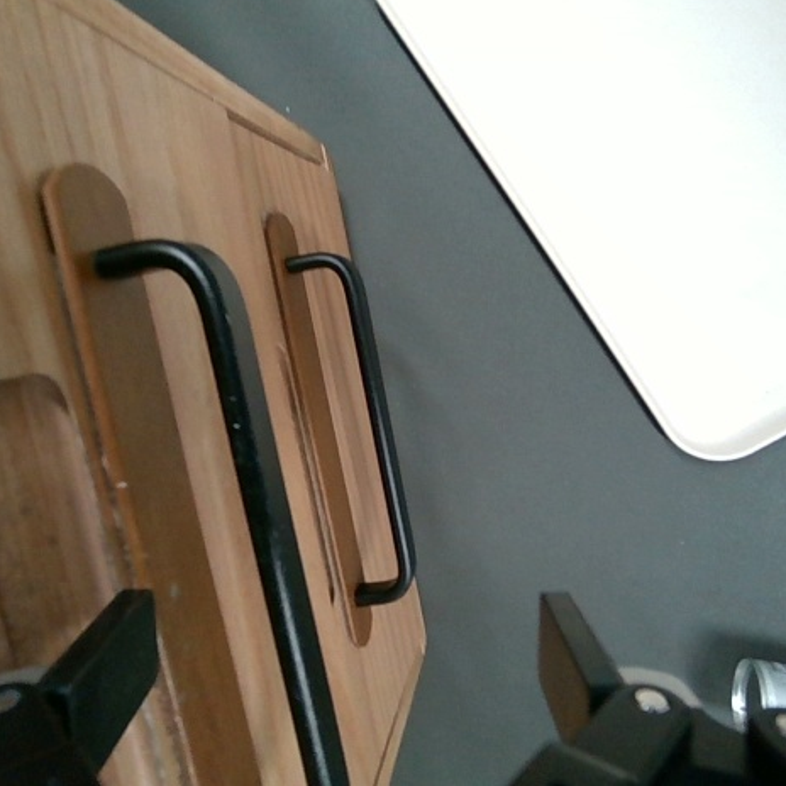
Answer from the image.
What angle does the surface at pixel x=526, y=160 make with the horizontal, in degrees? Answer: 0
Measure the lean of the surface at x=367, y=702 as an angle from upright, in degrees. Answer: 2
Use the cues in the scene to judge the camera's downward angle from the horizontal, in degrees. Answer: 74
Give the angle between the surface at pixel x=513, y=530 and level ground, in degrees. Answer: 0
